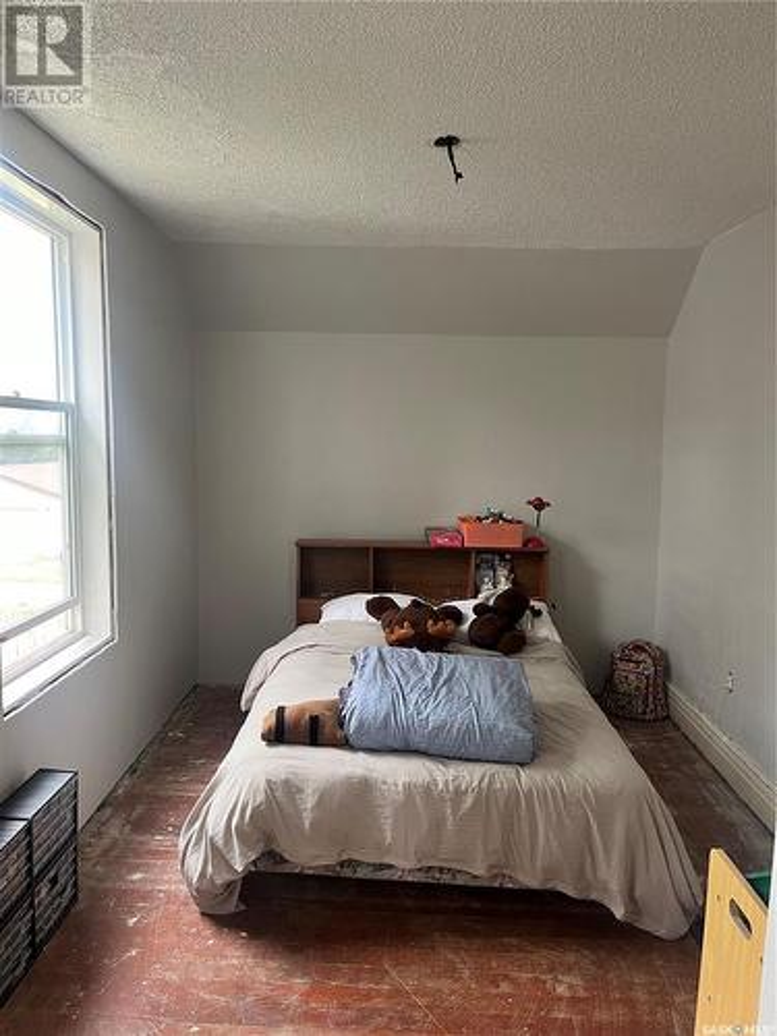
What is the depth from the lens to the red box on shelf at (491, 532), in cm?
389.6
